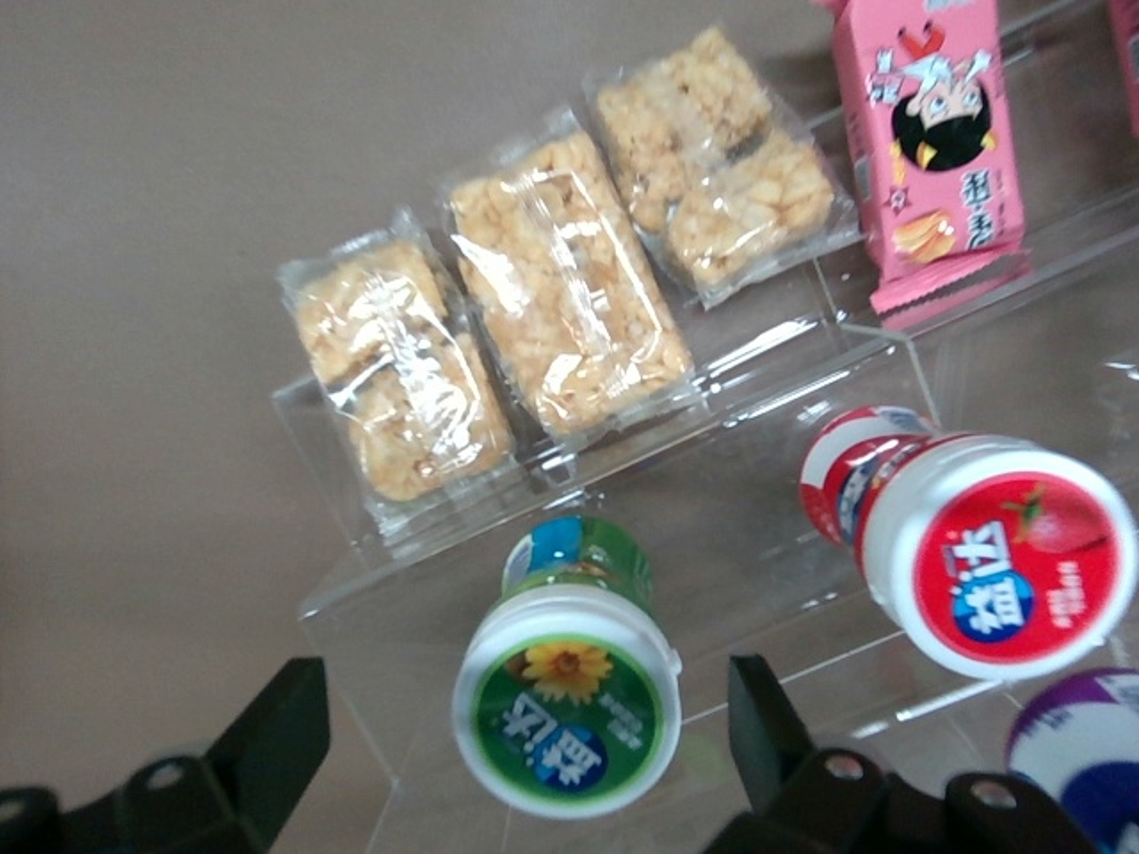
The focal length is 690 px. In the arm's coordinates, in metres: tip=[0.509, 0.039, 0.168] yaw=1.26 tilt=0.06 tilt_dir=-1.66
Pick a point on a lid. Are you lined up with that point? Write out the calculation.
Lid: at (525, 733)
Where the gripper would land: (536, 655)
Error right in the image ≈ -0.003 m
Error up in the image ≈ -0.020 m
Image right, in the arm's axes = (cos(yaw), sin(yaw)) = (cos(1.26), sin(1.26)) = (0.306, 0.952)
Image up, in the arm's axes = (-sin(yaw), cos(yaw)) = (-0.952, 0.306)
Move = error right × image right + error up × image up = -0.003 × (0.306, 0.952) + (-0.020) × (-0.952, 0.306) = (0.018, -0.009) m
Goal = tip + move = (0.509, 0.039) + (0.018, -0.009) = (0.527, 0.030) m
Distance to move = √(0.018² + (-0.009)²) = 0.02012 m
Lined up (within 0.02 m)? 0.02012 ≥ 0.02, so no
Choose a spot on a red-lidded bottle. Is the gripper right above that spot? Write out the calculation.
Red-lidded bottle: at (997, 570)
Where the gripper would land: (536, 655)
Error right in the image ≈ 0.104 m
Error up in the image ≈ 0.020 m
Image right, in the arm's axes = (cos(yaw), sin(yaw)) = (cos(1.26), sin(1.26)) = (0.306, 0.952)
Image up, in the arm's axes = (-sin(yaw), cos(yaw)) = (-0.952, 0.306)
Move = error right × image right + error up × image up = 0.104 × (0.306, 0.952) + 0.020 × (-0.952, 0.306) = (0.013, 0.105) m
Goal = tip + move = (0.509, 0.039) + (0.013, 0.105) = (0.522, 0.144) m
Distance to move = √(0.013² + 0.105²) = 0.106 m
Lined up (within 0.02 m)? 0.106 ≥ 0.02, so no
